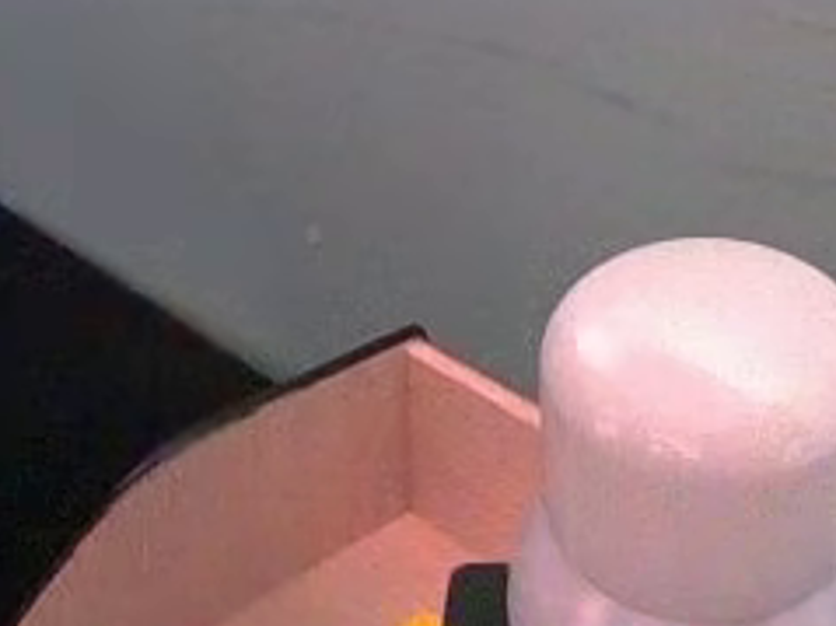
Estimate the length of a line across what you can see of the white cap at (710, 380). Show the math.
Real size: about 3.7 cm
Edge pixels: (710, 239), (710, 620)
Size in pixels = 620 - 239 = 381 px
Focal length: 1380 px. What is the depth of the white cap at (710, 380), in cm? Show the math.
Depth = focal length * real size / size in pixels = 1380 * 3.7 / 381 = 13.4 cm
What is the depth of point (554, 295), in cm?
45.9
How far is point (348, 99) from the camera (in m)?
0.501
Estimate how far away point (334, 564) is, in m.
0.361
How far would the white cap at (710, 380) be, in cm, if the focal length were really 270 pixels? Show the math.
Depth = focal length * real size / size in pixels = 270 * 3.7 / 381 = 2.6 cm
